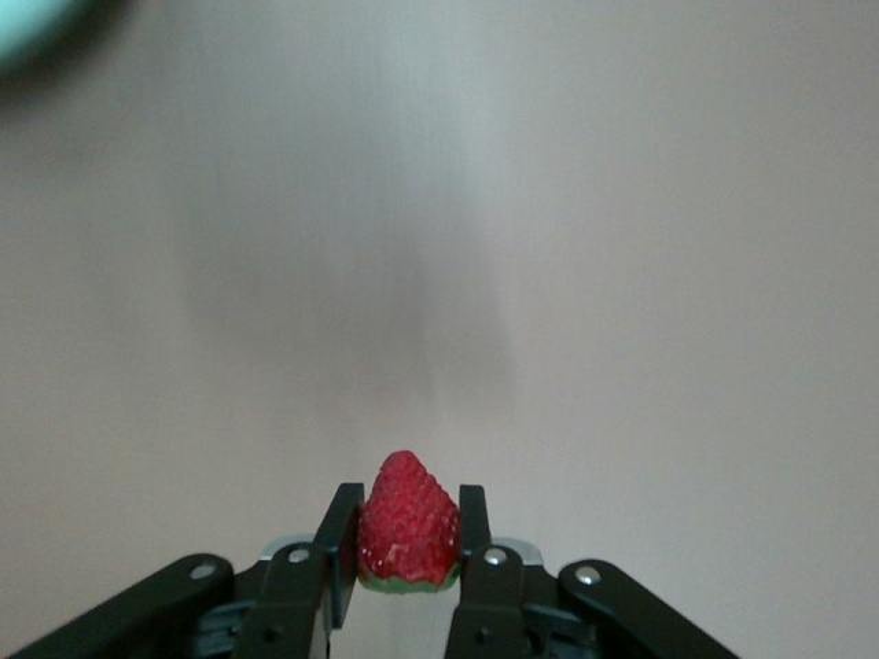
The strawberry is roughly 2.6 centimeters across.
The camera is separated from the strawberry by 13.0 centimeters.
